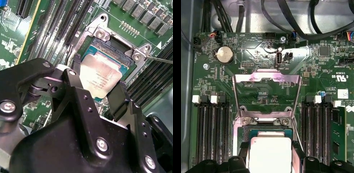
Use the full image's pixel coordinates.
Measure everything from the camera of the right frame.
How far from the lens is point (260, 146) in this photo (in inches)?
5.71

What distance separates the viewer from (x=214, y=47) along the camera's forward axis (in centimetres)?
17.6

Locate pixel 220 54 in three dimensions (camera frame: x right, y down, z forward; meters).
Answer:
(-0.056, -0.039, 0.170)

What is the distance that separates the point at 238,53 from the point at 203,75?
5.2 cm

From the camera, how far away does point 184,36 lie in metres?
0.145

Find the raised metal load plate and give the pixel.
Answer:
(266, 79)

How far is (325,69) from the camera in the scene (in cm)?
17.9

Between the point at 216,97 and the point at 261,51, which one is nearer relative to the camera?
the point at 216,97

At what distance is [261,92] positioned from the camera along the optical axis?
17.4cm

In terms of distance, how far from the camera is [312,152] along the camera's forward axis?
0.168 metres

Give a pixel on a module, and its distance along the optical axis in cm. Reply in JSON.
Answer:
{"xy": [337, 137], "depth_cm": 15.3}

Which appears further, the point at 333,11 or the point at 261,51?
the point at 333,11

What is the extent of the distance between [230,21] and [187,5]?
0.179ft

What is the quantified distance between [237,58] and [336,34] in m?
0.126

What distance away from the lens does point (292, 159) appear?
0.469 ft

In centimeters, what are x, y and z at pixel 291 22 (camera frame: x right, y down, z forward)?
(2.4, -6.2, 14.0)

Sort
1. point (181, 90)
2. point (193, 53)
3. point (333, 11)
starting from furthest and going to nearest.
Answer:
point (333, 11) > point (193, 53) > point (181, 90)

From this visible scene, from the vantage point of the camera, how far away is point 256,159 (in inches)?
5.69

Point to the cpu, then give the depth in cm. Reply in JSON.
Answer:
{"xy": [269, 155], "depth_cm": 14.5}

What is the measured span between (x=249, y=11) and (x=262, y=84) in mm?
104
